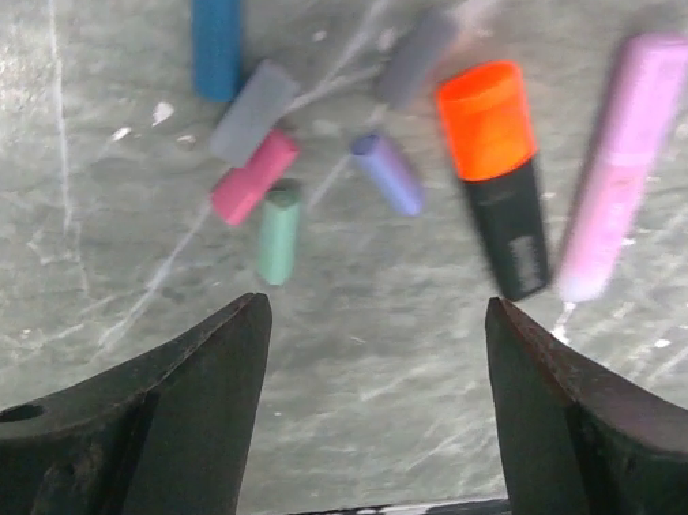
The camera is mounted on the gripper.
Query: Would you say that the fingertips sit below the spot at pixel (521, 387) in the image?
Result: No.
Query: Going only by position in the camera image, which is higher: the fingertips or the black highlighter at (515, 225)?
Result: The black highlighter at (515, 225) is higher in the camera image.
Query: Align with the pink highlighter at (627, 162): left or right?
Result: In the photo, the pink highlighter at (627, 162) is found to the right of the gripper.
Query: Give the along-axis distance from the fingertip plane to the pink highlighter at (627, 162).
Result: Looking down the gripper's axis, the fingertips are behind the pink highlighter at (627, 162) by 7.5 centimetres.
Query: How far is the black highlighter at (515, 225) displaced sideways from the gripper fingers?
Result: The sideways correction needed to align the end effector with the black highlighter at (515, 225) is 4.7 centimetres to the right.
